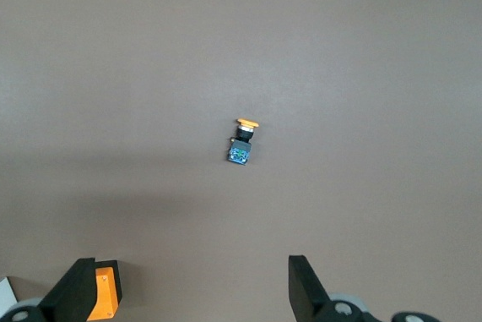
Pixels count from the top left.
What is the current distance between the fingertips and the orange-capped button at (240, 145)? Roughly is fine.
42cm.
